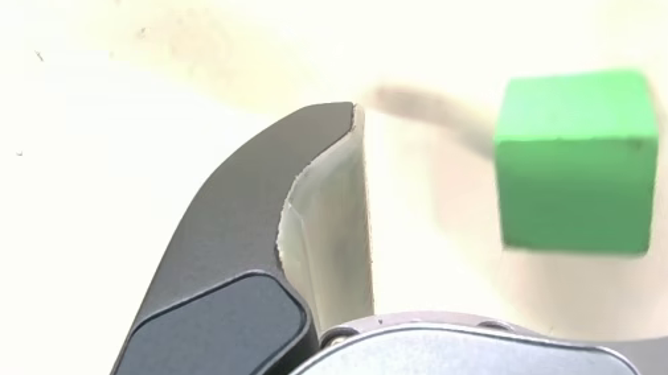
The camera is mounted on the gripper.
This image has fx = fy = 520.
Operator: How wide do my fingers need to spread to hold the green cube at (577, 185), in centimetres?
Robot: 4.1 centimetres, roughly.
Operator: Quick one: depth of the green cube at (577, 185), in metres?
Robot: 0.141 metres from the camera.
